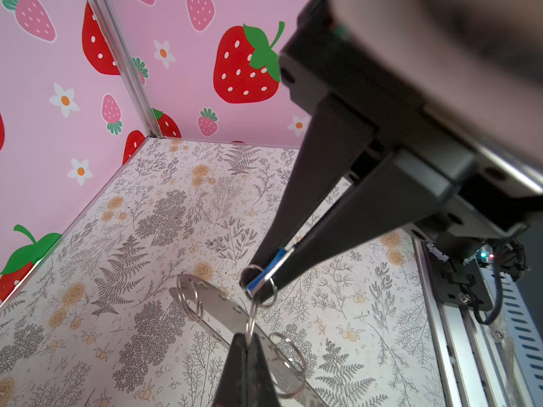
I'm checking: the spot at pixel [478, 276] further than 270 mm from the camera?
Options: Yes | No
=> Yes
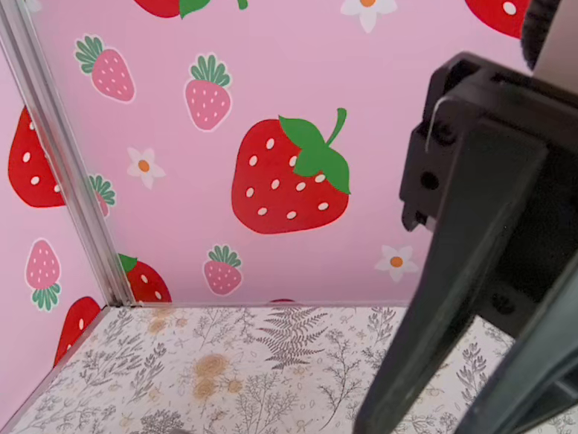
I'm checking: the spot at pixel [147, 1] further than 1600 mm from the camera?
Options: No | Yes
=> No
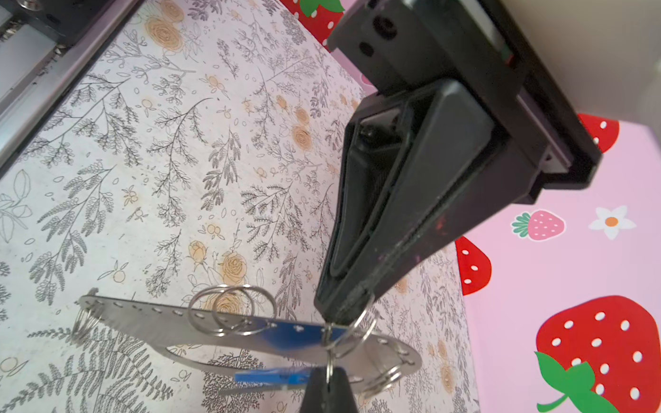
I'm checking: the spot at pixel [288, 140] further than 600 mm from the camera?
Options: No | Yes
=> No
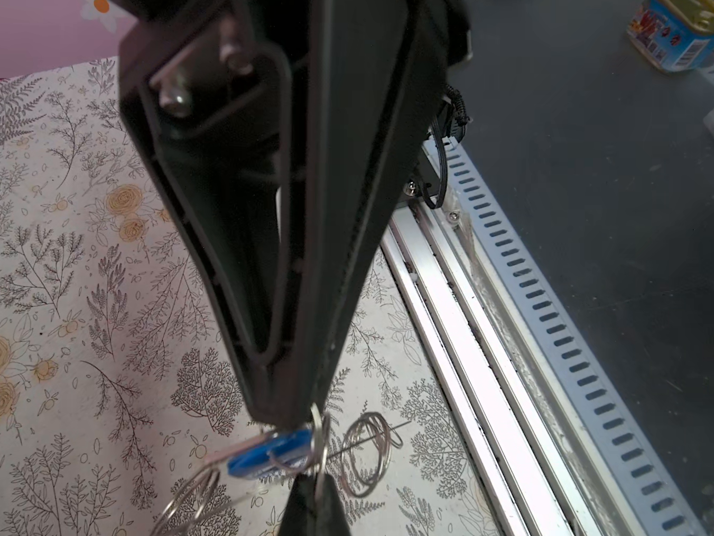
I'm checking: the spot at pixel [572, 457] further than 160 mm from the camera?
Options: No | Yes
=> Yes
